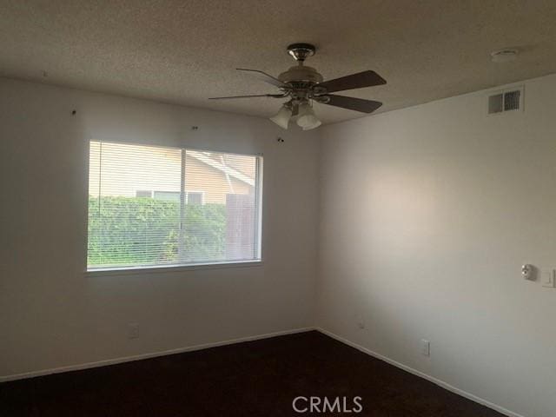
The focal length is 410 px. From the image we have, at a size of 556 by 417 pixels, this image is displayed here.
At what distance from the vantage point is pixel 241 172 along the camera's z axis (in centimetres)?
452

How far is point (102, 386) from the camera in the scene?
131 inches

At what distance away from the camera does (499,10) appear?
1981 mm

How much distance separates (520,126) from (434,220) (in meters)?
1.02

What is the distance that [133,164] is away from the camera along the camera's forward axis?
3895mm

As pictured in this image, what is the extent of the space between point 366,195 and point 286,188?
0.95 m

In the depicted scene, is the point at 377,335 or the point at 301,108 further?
the point at 377,335

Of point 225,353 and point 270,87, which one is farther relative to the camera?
point 225,353

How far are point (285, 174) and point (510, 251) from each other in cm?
248

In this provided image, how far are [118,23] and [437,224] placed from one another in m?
2.91

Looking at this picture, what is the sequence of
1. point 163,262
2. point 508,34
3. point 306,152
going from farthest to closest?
1. point 306,152
2. point 163,262
3. point 508,34

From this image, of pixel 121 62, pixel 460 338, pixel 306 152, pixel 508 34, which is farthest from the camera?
pixel 306 152

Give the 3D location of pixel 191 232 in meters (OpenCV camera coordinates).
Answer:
(-0.90, 0.25, 4.22)

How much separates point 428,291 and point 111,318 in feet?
9.56

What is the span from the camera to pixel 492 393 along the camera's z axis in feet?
10.4

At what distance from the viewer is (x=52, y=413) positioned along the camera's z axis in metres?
2.89

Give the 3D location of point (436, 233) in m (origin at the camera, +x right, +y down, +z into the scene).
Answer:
(1.41, 0.22, 3.61)

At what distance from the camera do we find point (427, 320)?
3.65 metres

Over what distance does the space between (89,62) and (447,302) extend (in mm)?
3399

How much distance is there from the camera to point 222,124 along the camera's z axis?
4.34m

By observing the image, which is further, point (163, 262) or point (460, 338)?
point (163, 262)

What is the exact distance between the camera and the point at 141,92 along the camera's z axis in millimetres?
3633

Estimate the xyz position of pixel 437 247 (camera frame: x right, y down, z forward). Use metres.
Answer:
(1.41, 0.34, 3.60)
